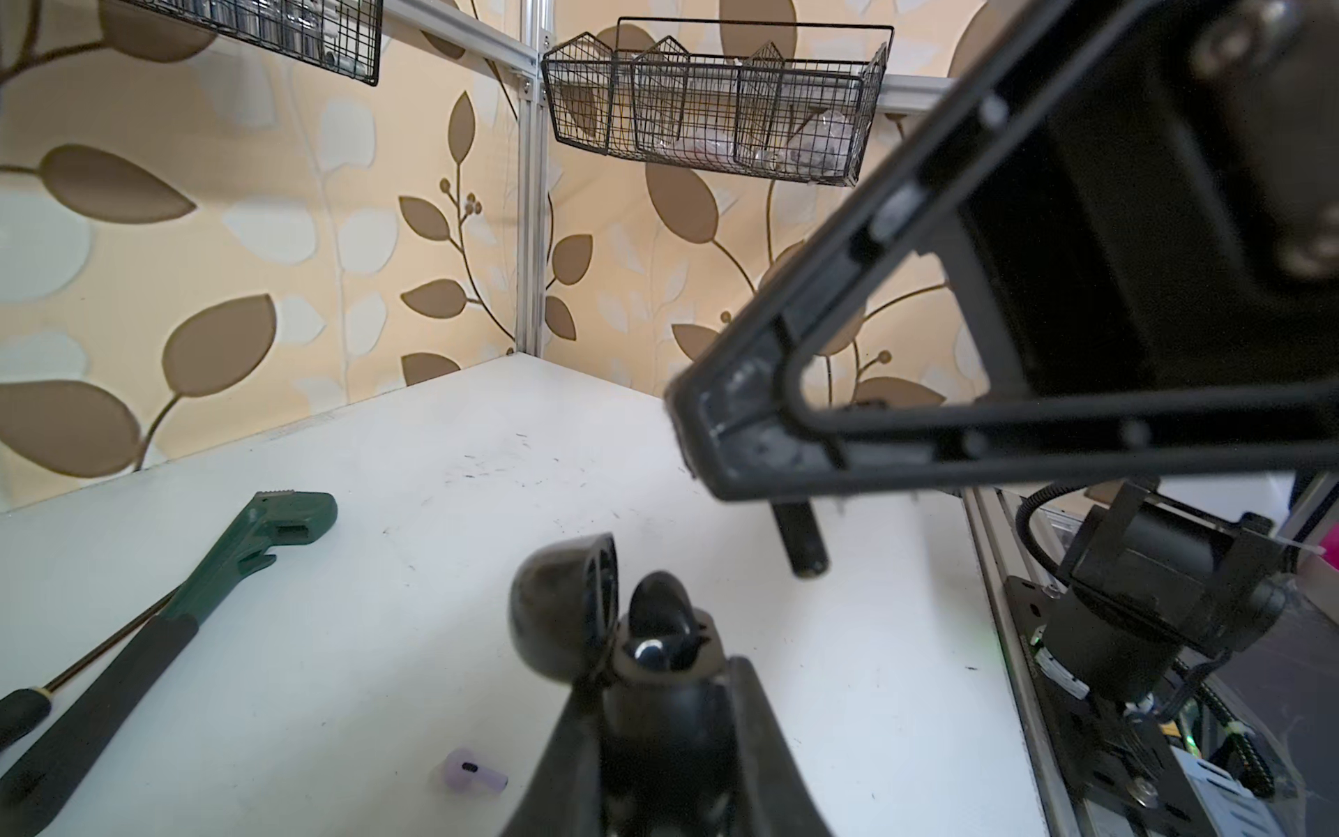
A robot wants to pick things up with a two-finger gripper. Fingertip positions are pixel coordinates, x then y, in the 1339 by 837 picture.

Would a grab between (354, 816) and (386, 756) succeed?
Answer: No

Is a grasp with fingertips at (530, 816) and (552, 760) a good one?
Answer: No

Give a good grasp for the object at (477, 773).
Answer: [[468, 810], [492, 741]]

